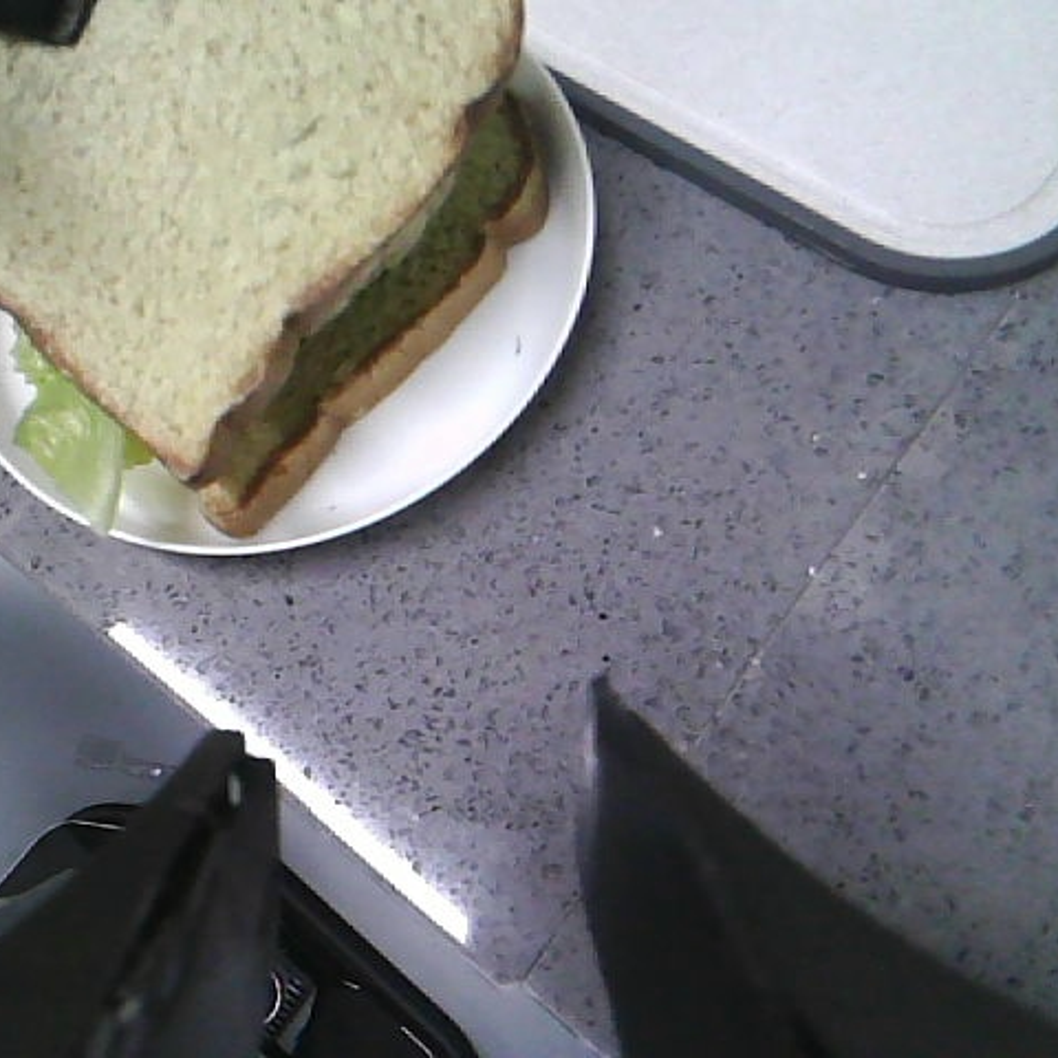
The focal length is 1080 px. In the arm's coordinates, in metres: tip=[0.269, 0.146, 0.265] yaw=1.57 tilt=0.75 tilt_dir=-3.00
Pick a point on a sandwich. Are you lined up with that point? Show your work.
Sandwich: at (234, 208)
Going straight down, the gripper lands at: (513, 879)
Error right in the image ≈ -0.049 m
Error up in the image ≈ 0.137 m
Image right, in the arm's axes = (cos(yaw), sin(yaw)) = (cos(1.57), sin(1.57)) = (0.001, 1.000)
Image up, in the arm's axes = (-sin(yaw), cos(yaw)) = (-1.000, 0.001)
Move = error right × image right + error up × image up = -0.049 × (0.001, 1.000) + 0.137 × (-1.000, 0.001) = (-0.137, -0.049) m
New position = tip + move = (0.269, 0.146) + (-0.137, -0.049) = (0.132, 0.097) m
Distance to move = √((-0.137)² + (-0.049)²) = 0.145 m
Lined up (within 0.02 m)? 0.145 ≥ 0.02, so no
